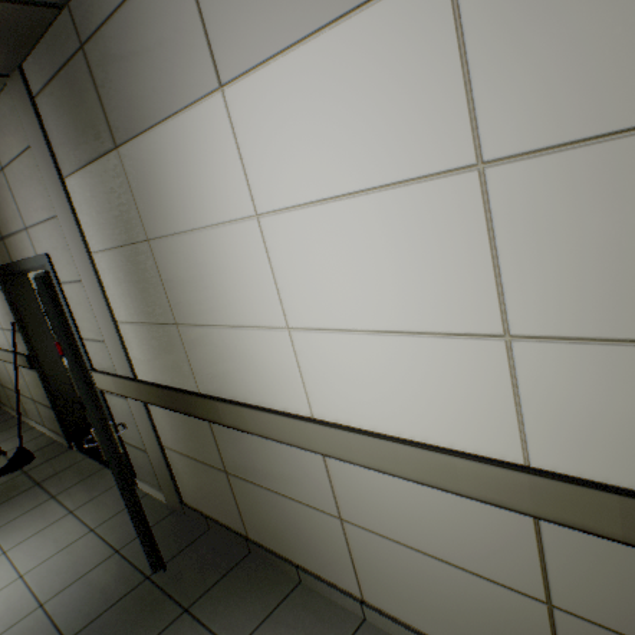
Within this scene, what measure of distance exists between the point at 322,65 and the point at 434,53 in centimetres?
40

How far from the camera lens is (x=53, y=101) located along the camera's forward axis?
9.35 feet

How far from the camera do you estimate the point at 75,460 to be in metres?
5.34

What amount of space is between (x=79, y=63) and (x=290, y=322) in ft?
5.95

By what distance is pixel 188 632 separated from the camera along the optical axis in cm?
268

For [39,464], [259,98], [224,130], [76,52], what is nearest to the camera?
[259,98]

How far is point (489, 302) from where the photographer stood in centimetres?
132

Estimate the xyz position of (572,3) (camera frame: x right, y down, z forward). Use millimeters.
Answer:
(555, -681, 931)

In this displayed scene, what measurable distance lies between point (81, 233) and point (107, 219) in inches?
16.7

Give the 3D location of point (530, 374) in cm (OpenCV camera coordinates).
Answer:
(63, 17, 130)

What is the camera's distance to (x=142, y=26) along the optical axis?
2004mm

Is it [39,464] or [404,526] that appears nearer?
[404,526]

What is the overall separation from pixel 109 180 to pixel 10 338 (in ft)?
13.8

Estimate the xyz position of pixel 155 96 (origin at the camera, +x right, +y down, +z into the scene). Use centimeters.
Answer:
(-72, -100, 212)

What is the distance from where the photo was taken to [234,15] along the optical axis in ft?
5.31

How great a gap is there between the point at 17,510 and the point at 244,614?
3.03 metres

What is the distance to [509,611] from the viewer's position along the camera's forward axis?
1705 mm

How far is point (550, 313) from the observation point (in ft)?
3.94

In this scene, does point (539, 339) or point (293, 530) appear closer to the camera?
point (539, 339)

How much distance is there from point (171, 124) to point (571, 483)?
2.10m

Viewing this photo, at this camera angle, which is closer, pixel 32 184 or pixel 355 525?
pixel 355 525

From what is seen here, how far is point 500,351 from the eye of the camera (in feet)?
4.42

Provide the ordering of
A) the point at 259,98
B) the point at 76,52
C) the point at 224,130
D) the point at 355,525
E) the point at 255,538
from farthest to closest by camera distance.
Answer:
the point at 255,538 → the point at 76,52 → the point at 355,525 → the point at 224,130 → the point at 259,98
